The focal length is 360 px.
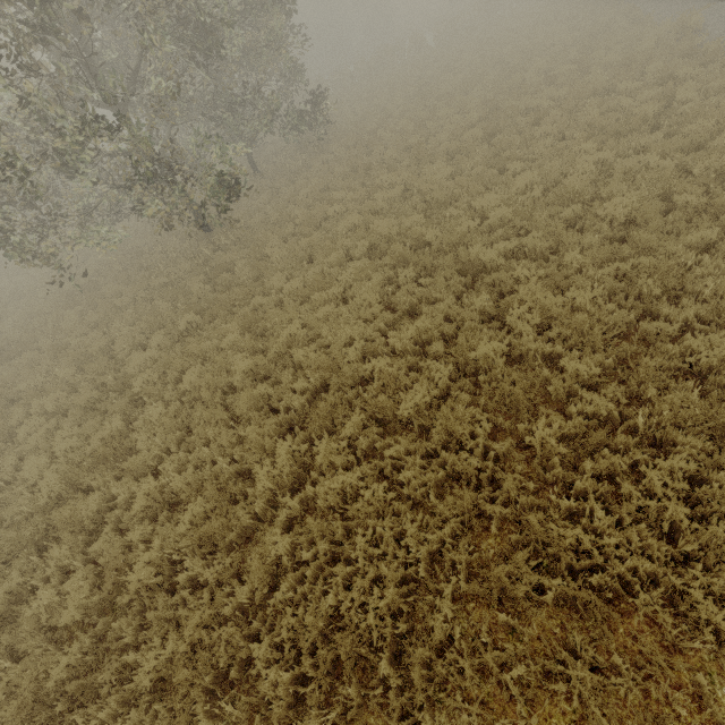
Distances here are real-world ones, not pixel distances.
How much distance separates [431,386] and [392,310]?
3088 millimetres

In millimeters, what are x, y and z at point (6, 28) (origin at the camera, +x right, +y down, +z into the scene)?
(-7329, -6863, 7457)

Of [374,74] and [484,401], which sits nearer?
[484,401]

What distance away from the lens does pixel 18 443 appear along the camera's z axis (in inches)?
370

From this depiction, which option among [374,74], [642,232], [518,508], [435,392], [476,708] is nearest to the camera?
[476,708]

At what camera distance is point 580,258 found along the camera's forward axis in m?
7.12

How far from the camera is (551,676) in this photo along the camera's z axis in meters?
3.65

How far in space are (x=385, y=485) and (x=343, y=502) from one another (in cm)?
89

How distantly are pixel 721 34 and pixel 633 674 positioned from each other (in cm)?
2018

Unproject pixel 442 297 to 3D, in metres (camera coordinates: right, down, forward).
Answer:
(1.74, -1.42, 7.90)

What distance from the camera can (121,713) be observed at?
4.52 meters

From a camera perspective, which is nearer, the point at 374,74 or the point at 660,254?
the point at 660,254

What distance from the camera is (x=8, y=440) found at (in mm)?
9633

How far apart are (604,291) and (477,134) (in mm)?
9899

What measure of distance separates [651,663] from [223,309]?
34.9 ft

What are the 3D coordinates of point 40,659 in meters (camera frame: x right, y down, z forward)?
(-4.60, 4.25, 5.18)

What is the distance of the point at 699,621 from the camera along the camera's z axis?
11.0ft

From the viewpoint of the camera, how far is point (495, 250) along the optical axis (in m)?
8.19

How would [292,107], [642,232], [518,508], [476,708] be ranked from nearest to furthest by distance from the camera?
[476,708] → [518,508] → [642,232] → [292,107]

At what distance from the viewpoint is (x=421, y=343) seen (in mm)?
7449

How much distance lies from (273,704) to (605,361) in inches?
249
